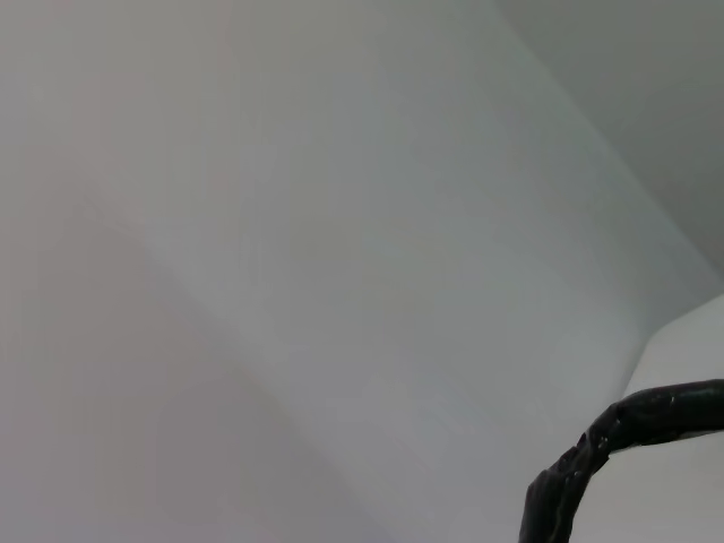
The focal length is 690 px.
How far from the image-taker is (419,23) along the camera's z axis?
728 millimetres

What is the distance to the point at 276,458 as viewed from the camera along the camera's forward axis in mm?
443

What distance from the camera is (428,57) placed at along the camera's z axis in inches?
28.11

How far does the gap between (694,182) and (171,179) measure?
0.59 meters

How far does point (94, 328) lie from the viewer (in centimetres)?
40.5

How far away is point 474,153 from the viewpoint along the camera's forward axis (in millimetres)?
689

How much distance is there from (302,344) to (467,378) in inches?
6.08

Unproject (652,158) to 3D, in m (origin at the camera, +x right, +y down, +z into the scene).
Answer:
(0.340, -0.132, 0.795)

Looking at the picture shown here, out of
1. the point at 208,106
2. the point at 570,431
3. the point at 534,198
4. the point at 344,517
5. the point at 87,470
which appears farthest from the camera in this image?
the point at 534,198

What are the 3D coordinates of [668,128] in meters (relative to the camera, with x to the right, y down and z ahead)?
(0.346, -0.162, 0.769)

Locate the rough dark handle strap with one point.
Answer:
(617, 436)

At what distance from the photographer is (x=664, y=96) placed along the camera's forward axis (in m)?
0.76

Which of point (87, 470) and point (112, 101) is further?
point (112, 101)

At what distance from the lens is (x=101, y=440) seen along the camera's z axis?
1.255ft

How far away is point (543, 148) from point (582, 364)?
0.830 ft

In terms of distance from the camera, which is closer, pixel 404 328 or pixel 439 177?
pixel 404 328

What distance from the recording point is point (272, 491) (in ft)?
1.42

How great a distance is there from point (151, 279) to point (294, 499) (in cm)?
16.7
